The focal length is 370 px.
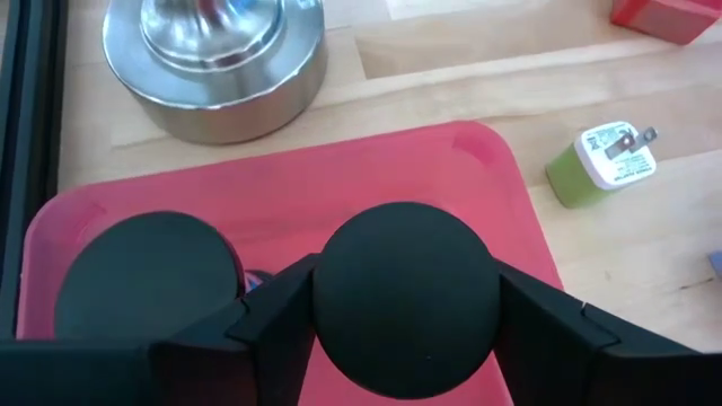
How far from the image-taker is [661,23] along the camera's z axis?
0.250 meters

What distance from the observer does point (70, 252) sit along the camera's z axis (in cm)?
14.3

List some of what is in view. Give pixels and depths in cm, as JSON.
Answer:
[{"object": "black-capped hourglass", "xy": [405, 296], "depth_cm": 8.3}, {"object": "red tray", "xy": [495, 214], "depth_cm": 16.7}]

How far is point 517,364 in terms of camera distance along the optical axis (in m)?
0.082

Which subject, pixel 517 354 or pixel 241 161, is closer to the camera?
pixel 517 354

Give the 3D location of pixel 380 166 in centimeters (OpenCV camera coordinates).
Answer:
(0.8, -1.9, 17.0)

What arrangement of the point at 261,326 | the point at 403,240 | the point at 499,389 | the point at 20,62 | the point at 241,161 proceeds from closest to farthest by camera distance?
the point at 261,326 < the point at 403,240 < the point at 241,161 < the point at 499,389 < the point at 20,62

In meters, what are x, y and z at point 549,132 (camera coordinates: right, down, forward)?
(0.118, -0.047, 0.232)

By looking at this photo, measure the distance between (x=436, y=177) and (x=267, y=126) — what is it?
10.3 centimetres

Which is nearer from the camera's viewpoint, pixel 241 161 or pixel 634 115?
pixel 241 161

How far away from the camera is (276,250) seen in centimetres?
19.8

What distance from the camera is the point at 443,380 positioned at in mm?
79

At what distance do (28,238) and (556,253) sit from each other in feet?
0.793

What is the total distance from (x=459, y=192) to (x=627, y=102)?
14.8 cm

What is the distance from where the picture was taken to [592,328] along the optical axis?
2.48 inches

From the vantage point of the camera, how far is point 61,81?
0.228m

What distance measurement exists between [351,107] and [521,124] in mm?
109

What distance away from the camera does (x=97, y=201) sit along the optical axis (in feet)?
0.473
